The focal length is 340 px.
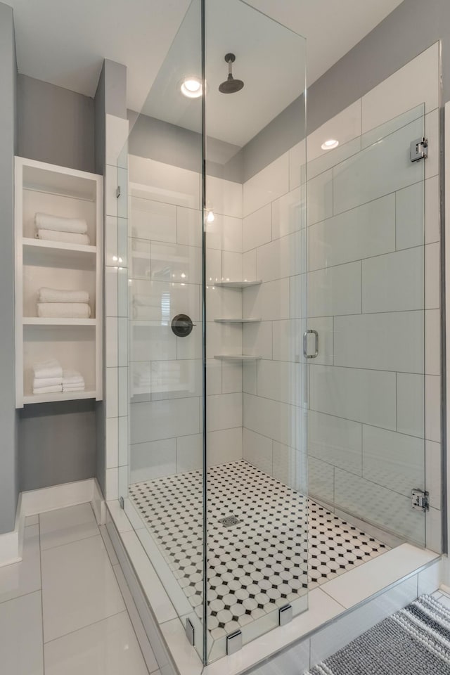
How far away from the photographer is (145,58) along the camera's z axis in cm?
181

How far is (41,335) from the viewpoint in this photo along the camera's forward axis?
1.94 meters

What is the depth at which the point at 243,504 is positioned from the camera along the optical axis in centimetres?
129

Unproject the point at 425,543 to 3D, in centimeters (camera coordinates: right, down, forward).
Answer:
(83, 85, 141)

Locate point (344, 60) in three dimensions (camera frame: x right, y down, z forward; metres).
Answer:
(0.61, -1.43, 1.76)

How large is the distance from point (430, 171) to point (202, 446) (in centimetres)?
141

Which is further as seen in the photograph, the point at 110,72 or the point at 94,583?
the point at 110,72

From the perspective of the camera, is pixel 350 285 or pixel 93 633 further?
pixel 350 285

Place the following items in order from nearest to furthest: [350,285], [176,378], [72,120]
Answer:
[176,378] < [350,285] < [72,120]

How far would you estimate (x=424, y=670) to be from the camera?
1005 millimetres

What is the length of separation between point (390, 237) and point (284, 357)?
0.80m

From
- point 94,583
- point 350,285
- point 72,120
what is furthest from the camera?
point 72,120

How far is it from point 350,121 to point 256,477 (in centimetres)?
175

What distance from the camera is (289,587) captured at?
108cm

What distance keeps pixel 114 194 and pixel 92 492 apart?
1725mm

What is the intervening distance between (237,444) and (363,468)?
0.77m

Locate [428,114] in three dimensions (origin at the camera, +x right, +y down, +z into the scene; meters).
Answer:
(0.83, -0.91, 1.39)

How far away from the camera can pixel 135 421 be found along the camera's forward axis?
162 cm

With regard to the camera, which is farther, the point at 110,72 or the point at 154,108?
the point at 110,72

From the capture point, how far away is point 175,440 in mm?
1141

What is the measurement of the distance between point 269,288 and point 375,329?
0.66 metres

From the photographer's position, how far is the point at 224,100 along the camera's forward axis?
1.11m

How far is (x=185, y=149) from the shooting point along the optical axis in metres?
1.03
